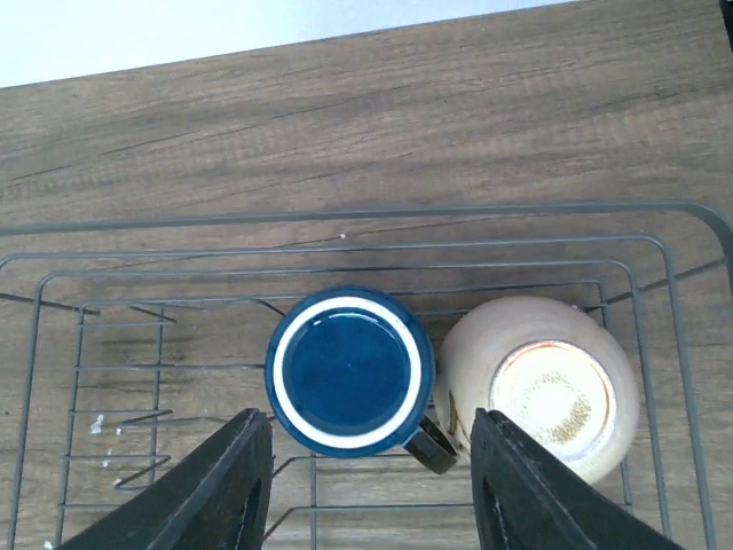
So if I just push forward from here, do I pass within 1 inch of the mug near (349,363)? Write 1 for yes and 0 for no.
0
Must the jaws be moved left so they line up with the dish rack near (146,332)? Write 1 for yes and 0 for no.
1
